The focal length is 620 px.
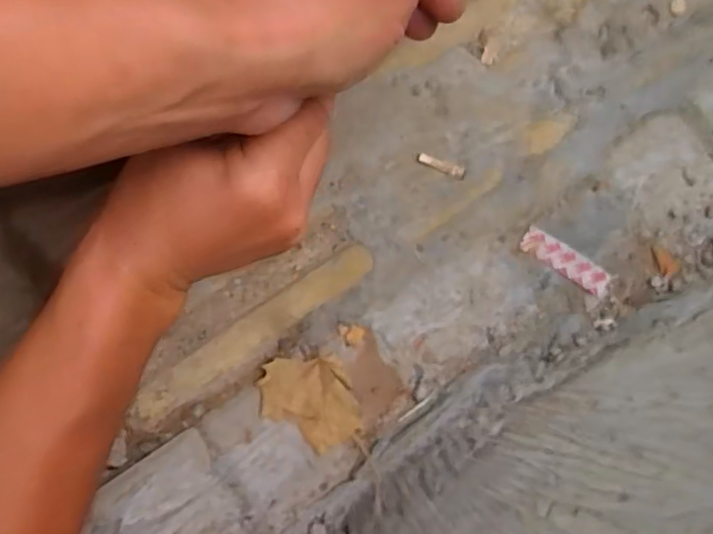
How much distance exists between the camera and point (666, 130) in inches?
21.90

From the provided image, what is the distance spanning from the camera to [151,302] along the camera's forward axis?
271mm

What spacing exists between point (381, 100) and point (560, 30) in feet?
0.575

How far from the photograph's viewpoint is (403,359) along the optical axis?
0.507 metres

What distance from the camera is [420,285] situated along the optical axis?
20.27 inches

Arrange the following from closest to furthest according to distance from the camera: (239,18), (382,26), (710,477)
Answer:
(239,18)
(382,26)
(710,477)

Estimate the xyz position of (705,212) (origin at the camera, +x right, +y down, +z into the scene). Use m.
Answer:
(0.295, -0.046, 0.547)

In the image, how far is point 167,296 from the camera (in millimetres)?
279

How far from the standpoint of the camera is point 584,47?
561mm

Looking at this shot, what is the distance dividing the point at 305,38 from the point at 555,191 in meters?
0.399

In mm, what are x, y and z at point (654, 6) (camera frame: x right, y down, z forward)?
(264, -231, 569)

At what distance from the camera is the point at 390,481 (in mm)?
473

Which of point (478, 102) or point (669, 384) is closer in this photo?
point (669, 384)

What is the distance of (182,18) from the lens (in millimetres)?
168

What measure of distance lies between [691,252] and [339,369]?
1.022 ft

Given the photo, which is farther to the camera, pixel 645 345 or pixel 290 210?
pixel 645 345

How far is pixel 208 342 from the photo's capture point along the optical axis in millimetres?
494

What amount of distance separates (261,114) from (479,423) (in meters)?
0.346

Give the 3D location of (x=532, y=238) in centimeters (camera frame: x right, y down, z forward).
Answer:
(14.5, -2.4, 52.8)

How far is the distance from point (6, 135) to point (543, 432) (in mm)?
413

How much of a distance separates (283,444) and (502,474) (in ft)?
0.543

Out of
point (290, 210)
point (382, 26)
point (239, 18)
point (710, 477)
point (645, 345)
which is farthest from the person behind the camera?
point (645, 345)

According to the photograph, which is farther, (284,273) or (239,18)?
(284,273)
